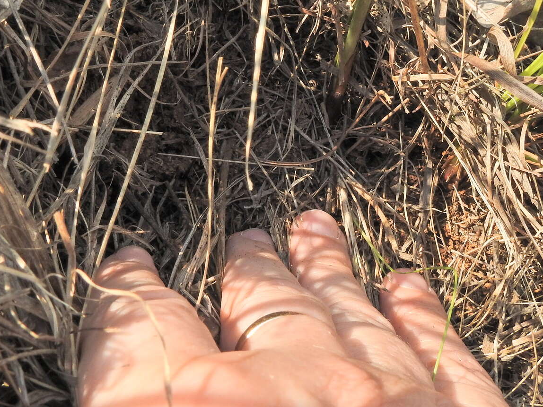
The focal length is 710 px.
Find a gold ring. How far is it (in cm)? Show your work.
Position in the image: (261, 323)
Edge pixels: (233, 347), (298, 310)
Span in the image = √((298 - 233)² + (347 - 310)²) = 75 px
Physical span ≈ 2.0 cm
Distance = focal length × physical span / span in the image = 710 × 2.0 / 75 = 18.9 cm
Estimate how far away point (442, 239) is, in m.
0.226
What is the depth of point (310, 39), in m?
0.222
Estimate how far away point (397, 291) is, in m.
0.224
